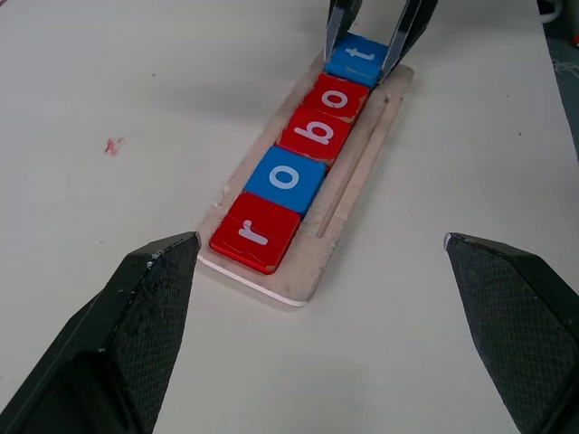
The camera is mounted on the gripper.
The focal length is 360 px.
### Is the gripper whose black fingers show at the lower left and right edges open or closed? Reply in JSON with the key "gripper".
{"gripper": "open"}

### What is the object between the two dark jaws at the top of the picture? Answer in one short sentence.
It is a blue square tile with a white letter t on it.

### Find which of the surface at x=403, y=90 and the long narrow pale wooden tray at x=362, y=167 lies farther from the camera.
the surface at x=403, y=90

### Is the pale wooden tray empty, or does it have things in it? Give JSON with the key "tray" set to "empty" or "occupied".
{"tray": "occupied"}

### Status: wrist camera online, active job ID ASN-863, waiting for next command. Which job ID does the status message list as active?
ASN-863

